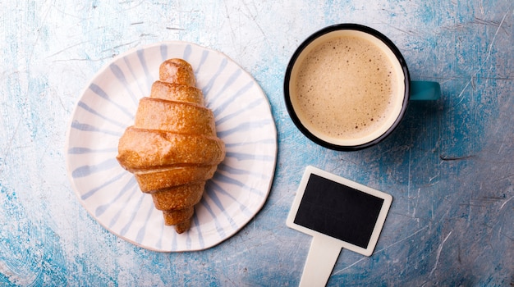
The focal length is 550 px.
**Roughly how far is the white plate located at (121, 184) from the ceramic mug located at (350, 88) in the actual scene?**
approximately 193 mm

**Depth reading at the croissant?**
approximately 381 mm

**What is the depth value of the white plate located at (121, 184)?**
approximately 434 mm

